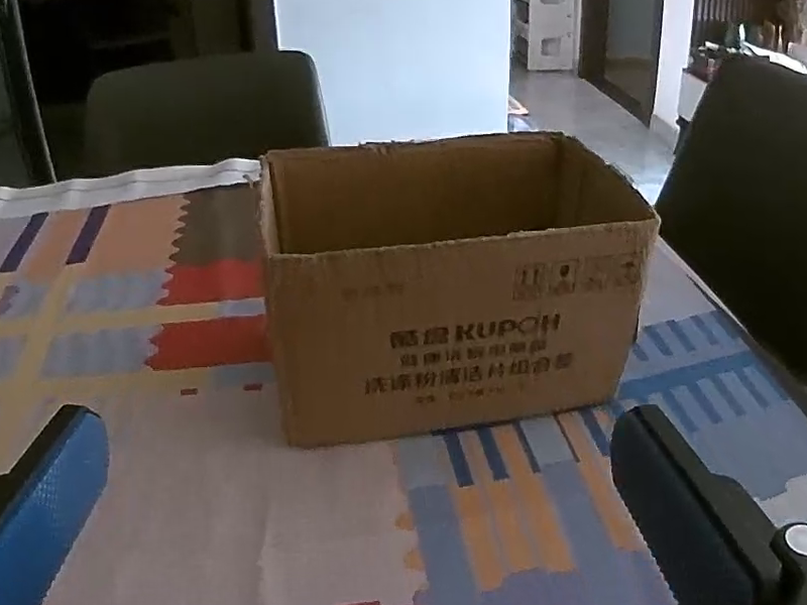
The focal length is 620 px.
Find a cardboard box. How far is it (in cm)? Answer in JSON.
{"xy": [451, 299], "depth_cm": 33.8}
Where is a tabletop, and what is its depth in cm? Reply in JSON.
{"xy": [265, 558], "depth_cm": 32.0}
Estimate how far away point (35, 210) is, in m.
0.72
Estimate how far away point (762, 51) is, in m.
2.06
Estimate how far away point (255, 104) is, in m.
0.90
